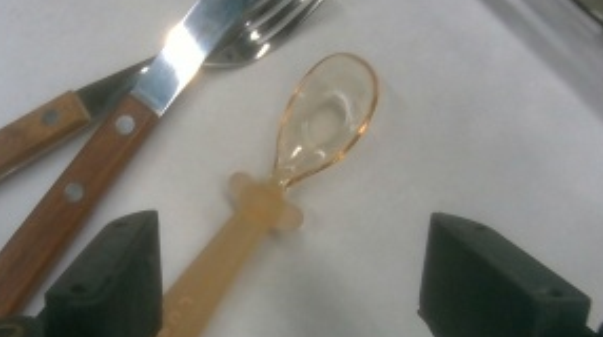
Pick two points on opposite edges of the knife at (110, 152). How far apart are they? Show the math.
Real size: about 1.4 cm
Edge pixels: (91, 137), (126, 164)
Apparent size = sqrt((126 - 91)^2 + (164 - 137)^2) = 44 px
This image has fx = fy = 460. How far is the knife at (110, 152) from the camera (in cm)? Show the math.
Depth = focal length * real size / apparent size = 460 * 1.4 / 44 = 14.6 cm
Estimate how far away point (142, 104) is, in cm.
15.0
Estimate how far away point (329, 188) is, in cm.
15.7
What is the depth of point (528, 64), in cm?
16.4
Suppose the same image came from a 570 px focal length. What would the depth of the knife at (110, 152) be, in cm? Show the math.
Depth = focal length * real size / apparent size = 570 * 1.4 / 44 = 18.1 cm
